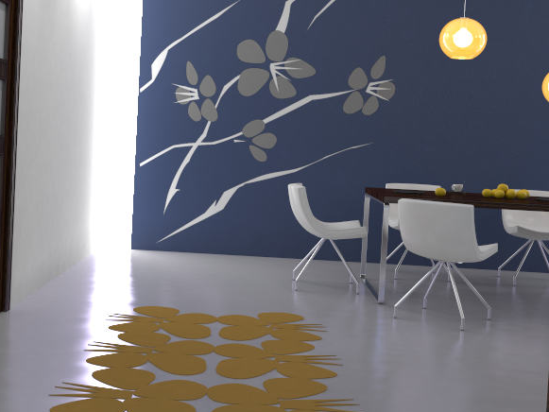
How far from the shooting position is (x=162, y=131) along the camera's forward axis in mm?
8082

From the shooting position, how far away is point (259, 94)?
8.07m

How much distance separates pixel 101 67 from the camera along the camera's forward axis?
25.2 feet

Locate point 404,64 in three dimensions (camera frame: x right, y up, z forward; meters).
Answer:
(1.25, 1.36, 8.06)

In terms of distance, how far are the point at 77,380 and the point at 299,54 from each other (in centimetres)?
489

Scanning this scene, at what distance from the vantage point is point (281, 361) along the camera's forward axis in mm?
4411

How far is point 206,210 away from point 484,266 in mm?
2734

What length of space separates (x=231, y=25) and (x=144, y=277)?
2749 mm

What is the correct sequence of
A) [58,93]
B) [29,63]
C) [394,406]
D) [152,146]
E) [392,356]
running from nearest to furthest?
[394,406], [392,356], [29,63], [58,93], [152,146]

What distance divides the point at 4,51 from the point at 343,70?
392cm

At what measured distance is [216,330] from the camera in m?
5.02

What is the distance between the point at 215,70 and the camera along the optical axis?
8038mm

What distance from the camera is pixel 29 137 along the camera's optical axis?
17.8ft

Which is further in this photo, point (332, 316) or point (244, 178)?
point (244, 178)

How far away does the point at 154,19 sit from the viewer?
799cm

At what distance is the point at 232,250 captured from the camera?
818cm

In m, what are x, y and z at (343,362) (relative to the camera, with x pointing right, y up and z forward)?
(0.36, -0.82, 4.48)

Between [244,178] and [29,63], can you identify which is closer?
[29,63]

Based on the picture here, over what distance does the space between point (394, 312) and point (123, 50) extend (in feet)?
13.7

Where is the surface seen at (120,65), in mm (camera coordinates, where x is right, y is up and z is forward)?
(-1550, 1413, 8318)

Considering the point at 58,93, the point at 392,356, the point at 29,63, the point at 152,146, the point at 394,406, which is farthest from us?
the point at 152,146

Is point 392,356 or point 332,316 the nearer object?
point 392,356

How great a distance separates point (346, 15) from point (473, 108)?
4.96 feet
